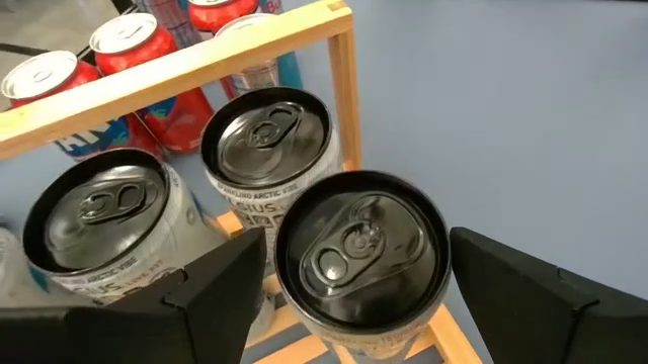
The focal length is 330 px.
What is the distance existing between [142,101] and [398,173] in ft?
0.704

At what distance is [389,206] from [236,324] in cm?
5.6

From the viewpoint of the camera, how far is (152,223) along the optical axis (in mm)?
115

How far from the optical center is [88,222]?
0.117m

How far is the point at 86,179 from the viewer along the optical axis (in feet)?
0.422

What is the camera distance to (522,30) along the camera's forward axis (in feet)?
1.334

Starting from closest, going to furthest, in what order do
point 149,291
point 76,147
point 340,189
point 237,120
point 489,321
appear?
point 149,291
point 489,321
point 340,189
point 237,120
point 76,147

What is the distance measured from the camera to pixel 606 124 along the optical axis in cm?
30.8

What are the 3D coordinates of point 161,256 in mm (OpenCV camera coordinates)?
(-60, 26, 118)

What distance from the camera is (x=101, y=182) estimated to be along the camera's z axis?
128 millimetres

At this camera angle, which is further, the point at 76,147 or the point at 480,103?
the point at 480,103

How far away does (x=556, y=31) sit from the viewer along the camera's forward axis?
1.310 ft

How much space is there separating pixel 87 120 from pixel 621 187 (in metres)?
0.373

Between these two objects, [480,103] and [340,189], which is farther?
[480,103]

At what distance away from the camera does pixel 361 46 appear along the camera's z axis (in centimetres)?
42.1

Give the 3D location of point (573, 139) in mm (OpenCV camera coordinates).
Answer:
(229, -43, 302)

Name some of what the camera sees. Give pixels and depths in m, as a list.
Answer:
- raised frame bar (182, 66): 0.148 m

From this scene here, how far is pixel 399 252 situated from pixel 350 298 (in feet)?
0.065
